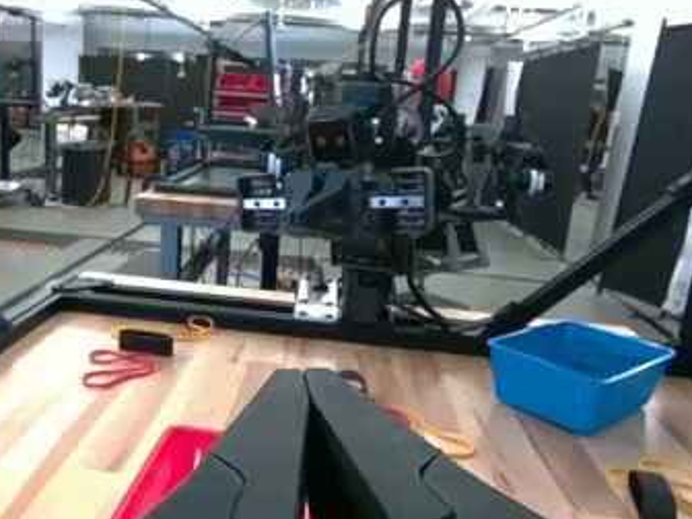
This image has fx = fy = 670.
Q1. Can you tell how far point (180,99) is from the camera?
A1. 16.0 ft

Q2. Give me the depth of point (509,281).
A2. 13.4 ft

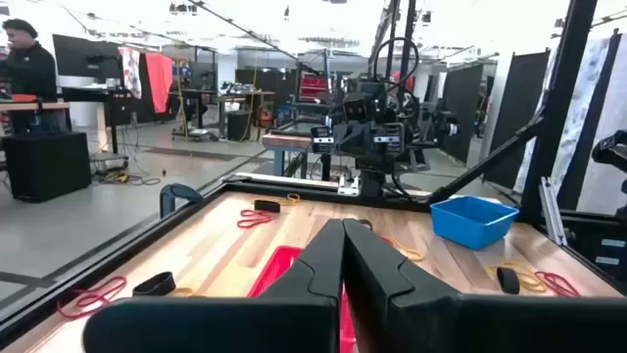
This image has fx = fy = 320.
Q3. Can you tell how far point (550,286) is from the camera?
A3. 1.5 ft

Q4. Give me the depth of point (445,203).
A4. 2.2 ft

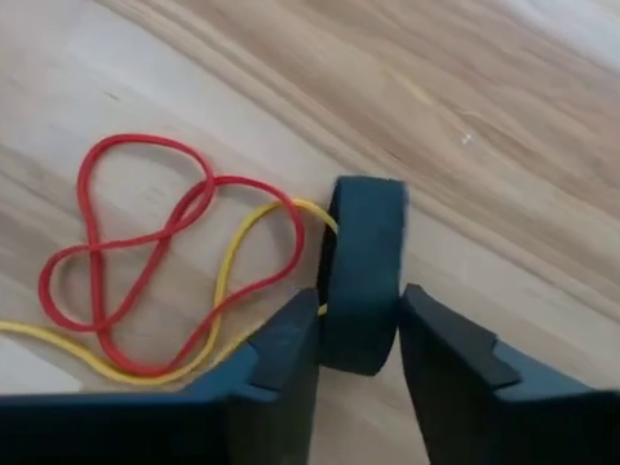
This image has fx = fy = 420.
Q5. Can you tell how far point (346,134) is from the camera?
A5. 0.4 ft

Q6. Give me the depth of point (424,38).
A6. 0.4 ft

